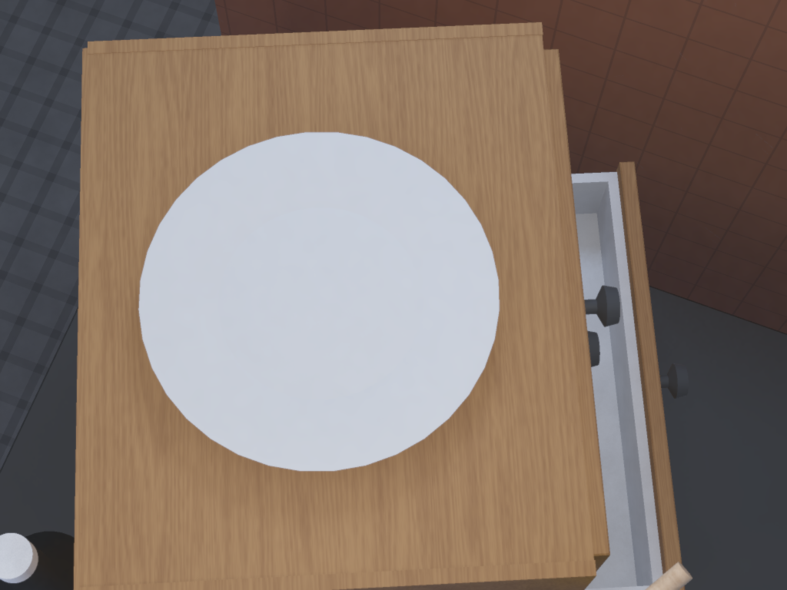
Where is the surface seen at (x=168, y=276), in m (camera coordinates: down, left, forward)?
(-0.011, 0.139, 0.937)

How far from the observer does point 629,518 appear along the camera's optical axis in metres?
1.19

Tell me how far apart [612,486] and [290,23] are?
561mm

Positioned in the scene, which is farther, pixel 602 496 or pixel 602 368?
pixel 602 368

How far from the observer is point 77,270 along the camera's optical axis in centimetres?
201.5

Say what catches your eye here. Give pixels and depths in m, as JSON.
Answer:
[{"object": "plate", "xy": [319, 301], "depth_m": 0.943}]

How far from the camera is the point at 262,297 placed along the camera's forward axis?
37.13 inches

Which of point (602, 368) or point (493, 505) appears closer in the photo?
point (493, 505)

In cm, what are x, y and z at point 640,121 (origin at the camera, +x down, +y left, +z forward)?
(-15.9, -22.7, 138.5)

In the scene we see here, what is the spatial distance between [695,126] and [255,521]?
25.35 inches

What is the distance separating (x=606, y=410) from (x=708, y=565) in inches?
7.09

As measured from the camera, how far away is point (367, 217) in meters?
0.96

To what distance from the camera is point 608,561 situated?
1.18 metres

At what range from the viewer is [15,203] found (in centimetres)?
204.6

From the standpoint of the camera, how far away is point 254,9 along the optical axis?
4.794 feet

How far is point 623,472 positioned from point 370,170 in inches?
14.96

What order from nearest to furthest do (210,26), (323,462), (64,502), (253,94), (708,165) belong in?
(323,462) < (253,94) < (64,502) < (708,165) < (210,26)

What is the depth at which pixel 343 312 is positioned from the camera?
0.94m
